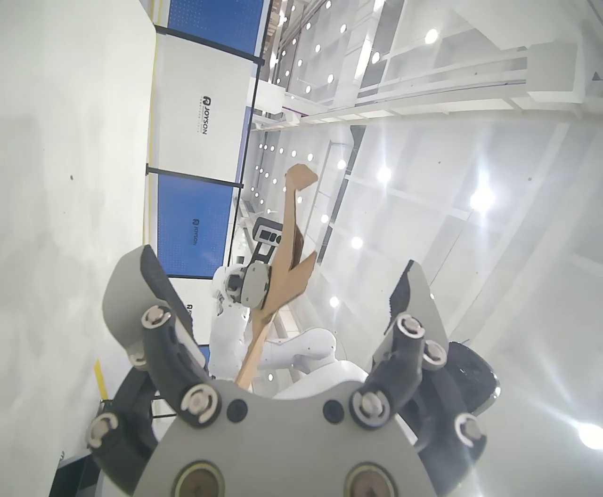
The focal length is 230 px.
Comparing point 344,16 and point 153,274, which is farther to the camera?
point 344,16

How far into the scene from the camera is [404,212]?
4.781 metres

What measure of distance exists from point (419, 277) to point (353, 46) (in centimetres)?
734.2

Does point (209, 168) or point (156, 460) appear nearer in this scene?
point (156, 460)

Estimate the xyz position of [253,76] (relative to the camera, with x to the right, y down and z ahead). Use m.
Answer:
(-0.393, -1.988, 2.464)

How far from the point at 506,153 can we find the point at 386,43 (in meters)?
3.554

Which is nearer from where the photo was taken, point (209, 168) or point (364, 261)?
point (209, 168)

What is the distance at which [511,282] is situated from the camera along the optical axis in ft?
11.382

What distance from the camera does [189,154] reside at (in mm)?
2611

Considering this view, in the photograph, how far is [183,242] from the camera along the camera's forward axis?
3.103m

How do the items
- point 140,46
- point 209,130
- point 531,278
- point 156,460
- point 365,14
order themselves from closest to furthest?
1. point 156,460
2. point 140,46
3. point 209,130
4. point 531,278
5. point 365,14

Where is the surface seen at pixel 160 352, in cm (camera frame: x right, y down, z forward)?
(-4.0, 3.1, 6.8)

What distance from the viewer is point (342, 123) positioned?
6.426 m

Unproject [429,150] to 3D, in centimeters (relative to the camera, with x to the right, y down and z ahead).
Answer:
(286.5, -207.7, 444.3)

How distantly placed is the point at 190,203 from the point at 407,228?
166.05 inches

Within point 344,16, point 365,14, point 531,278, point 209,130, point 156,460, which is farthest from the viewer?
point 344,16

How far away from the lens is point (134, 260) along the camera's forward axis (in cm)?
8.9

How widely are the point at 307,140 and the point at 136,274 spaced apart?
848.0cm

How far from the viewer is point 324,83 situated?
250.69 inches

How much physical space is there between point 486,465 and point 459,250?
357.3 centimetres

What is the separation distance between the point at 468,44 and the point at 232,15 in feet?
12.789

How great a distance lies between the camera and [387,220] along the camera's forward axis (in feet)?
16.860

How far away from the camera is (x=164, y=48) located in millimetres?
2127
